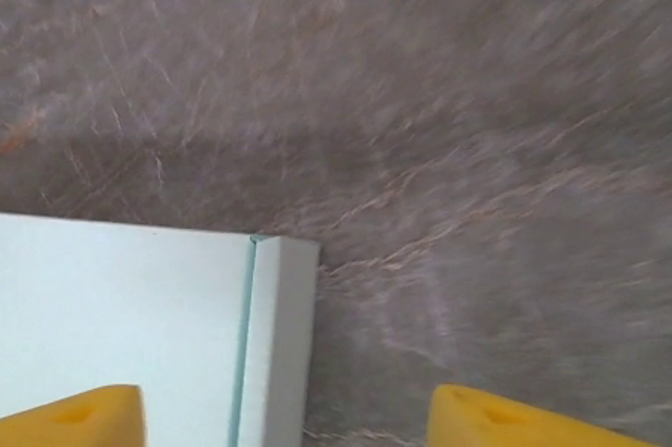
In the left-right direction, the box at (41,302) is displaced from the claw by 7.2 centimetres to the left.
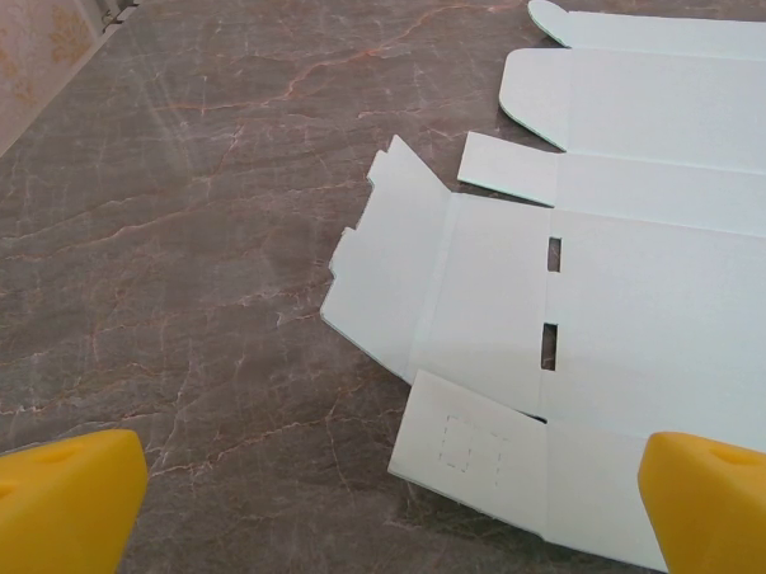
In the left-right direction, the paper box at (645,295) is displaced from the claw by 9.8 centimetres to the right.
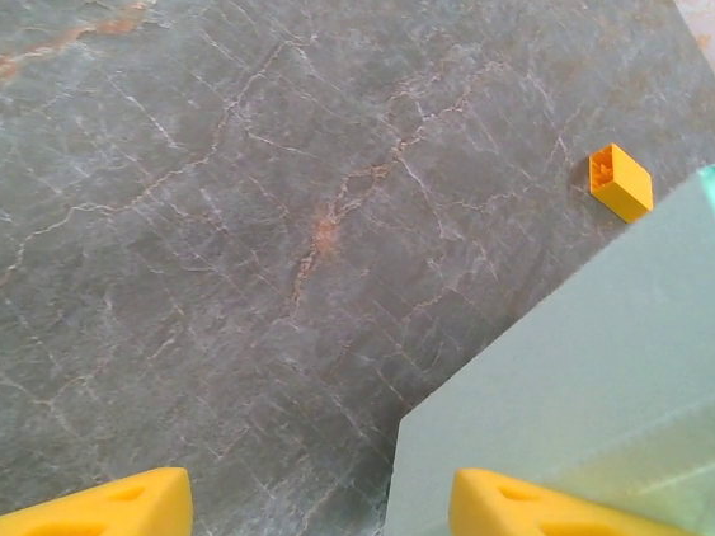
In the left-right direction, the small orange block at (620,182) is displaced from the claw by 17.5 centimetres to the right.
